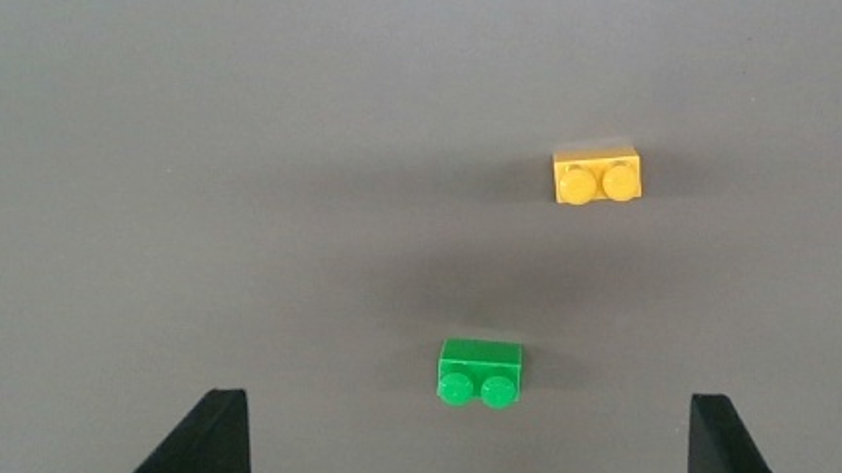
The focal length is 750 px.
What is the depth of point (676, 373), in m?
0.610
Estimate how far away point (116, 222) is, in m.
0.594
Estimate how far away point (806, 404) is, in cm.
61.4
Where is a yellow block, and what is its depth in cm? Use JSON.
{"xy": [605, 172], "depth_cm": 53.9}
